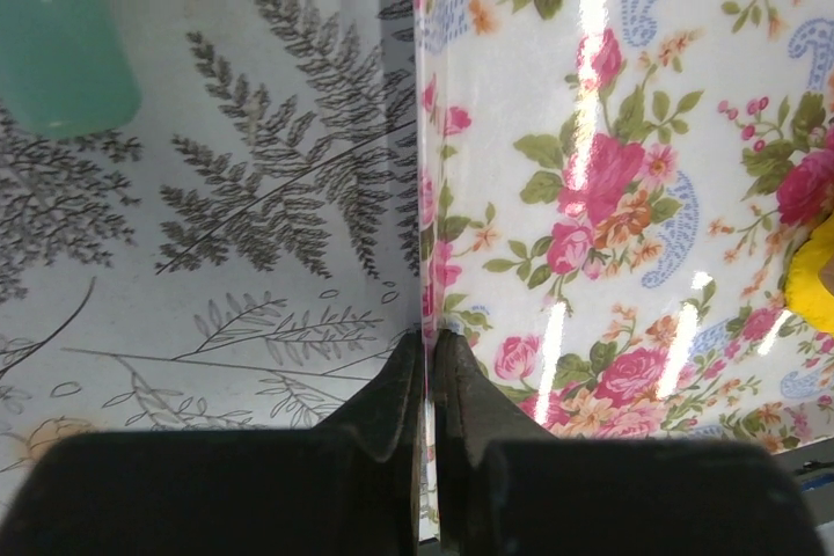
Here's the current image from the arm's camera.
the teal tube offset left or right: 57 millimeters to the left
